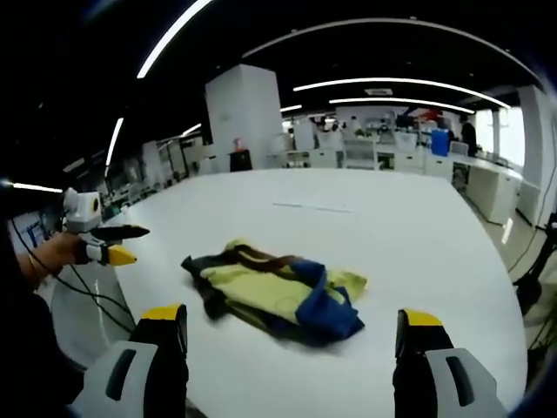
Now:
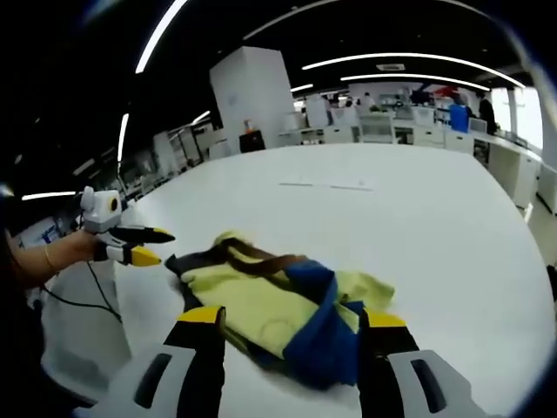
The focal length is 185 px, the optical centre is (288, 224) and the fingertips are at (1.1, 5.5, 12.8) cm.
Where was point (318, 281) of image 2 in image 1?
[313, 273]
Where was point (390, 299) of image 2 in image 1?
[364, 286]
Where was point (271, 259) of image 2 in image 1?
[274, 259]
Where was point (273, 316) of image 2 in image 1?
[283, 296]
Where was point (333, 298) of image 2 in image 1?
[323, 284]
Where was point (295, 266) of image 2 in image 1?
[296, 262]
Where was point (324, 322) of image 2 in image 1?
[317, 299]
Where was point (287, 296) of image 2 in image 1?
[291, 283]
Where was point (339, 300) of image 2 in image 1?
[328, 286]
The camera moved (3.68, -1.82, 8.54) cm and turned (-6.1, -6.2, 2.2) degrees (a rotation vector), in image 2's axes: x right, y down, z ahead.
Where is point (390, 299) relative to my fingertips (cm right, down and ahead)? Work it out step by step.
Same point in image 1: (364, 286)
Lens distortion: too large to triangulate
Estimated depth ≈ 17.4 cm
Right of the camera ≈ 11.5 cm
Down from the camera ≈ 8.5 cm
Offset = (right, down, depth) - fingertips = (11.5, 8.5, 17.4) - (1.1, 5.5, 12.8) = (10.4, 3.0, 4.6) cm
Is that point where the fingertips would close? no
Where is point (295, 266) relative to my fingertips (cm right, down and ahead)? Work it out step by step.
Same point in image 1: (296, 262)
Lens distortion: small
Without the rotation = (296, 262) rotated by (6.1, 6.2, -2.2) degrees = (317, 241)
Shift in y = 241 - 266 = -25 px
Pixels from centre = 241 - 224 = 17 px
Depth = (focal length · move down - pixels from centre · move ahead) / shift = (185 · (-1.82) - 17 · 8.54) / (-25) = (-336.7 - 145.18) / (-25) = -481.88 / (-25) = 19.3 cm
Right of the camera = (x - centre x) · depth / focal length = (295 - 288) · 19.3 / 185 = 0.7 cm
Down from the camera = (y - centre y) · depth / focal length = (266 - 224) · 19.3 / 185 = 4.4 cm
Offset = (right, down, depth) - fingertips = (0.7, 4.4, 19.3) - (1.1, 5.5, 12.8) = (-0.4, -1.1, 6.5) cm
Is that point where the fingertips would close? no
